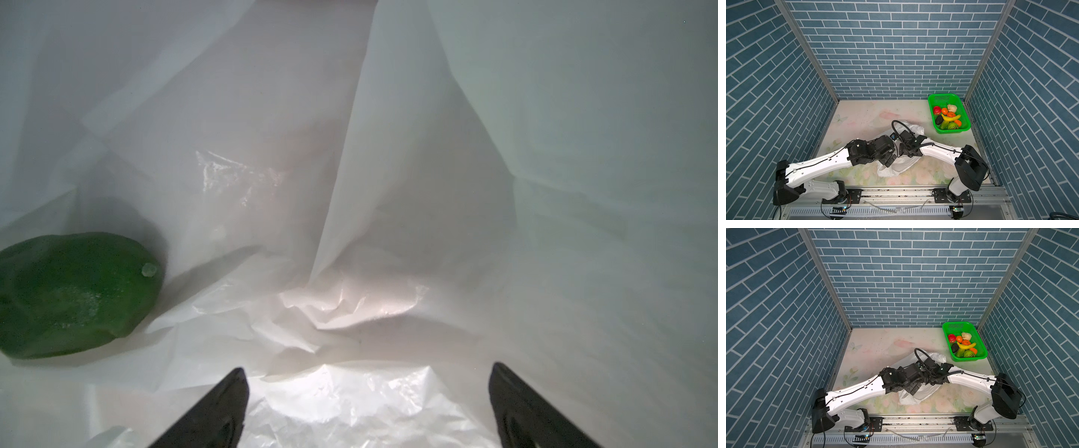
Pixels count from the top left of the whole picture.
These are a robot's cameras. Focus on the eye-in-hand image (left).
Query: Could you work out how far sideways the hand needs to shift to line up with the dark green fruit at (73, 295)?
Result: 15.6cm to the left
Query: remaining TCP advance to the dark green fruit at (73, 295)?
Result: 4.8cm
